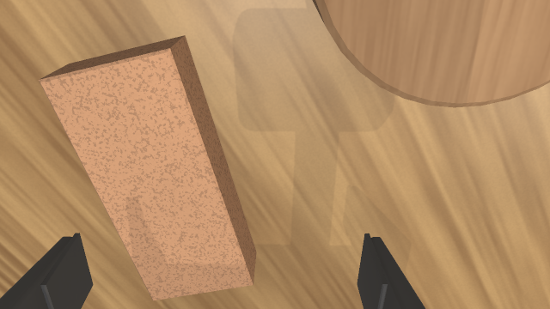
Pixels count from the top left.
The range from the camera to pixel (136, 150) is 13cm.
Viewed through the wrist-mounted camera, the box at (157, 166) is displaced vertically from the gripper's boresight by 1cm up.
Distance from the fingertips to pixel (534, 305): 16cm.
